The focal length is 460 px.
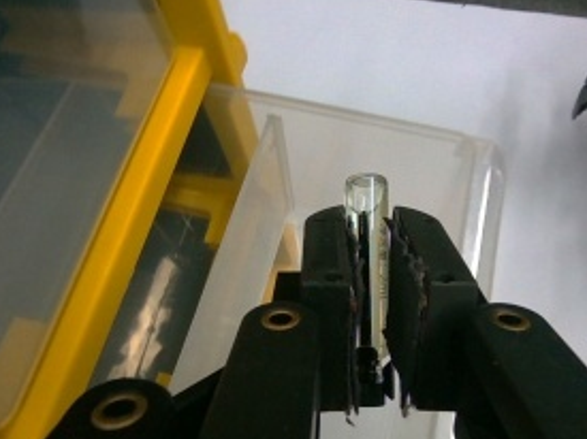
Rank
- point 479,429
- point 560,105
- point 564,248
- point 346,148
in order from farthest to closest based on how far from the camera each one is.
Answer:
point 560,105 > point 564,248 > point 346,148 > point 479,429

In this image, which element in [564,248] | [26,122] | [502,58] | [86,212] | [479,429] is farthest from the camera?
[502,58]

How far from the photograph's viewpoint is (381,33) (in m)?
0.434

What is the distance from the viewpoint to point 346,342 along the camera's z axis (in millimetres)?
77

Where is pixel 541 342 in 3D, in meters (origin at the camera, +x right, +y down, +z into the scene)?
(0.034, 0.017, 0.061)

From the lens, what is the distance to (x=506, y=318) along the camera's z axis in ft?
0.221

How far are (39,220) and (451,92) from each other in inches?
14.42

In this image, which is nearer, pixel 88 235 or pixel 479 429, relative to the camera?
pixel 479 429

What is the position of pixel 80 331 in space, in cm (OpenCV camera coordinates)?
(-5.1, 2.7, 11.4)

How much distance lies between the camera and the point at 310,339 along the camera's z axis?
66mm

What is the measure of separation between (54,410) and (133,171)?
0.208 feet

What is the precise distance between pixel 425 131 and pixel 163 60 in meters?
0.085

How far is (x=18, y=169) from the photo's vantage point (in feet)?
0.322

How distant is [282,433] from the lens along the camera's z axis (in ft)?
0.167

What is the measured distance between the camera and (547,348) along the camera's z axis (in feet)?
0.197

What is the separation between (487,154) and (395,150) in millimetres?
32

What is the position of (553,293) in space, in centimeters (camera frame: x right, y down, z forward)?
(18.4, 5.2, 31.2)

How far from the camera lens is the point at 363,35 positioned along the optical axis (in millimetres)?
435

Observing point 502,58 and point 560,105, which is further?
point 502,58

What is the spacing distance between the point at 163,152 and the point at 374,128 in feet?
0.223

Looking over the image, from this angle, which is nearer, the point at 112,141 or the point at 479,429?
the point at 479,429

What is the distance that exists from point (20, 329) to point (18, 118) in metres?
0.045

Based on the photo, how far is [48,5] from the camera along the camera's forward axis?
3.87 inches
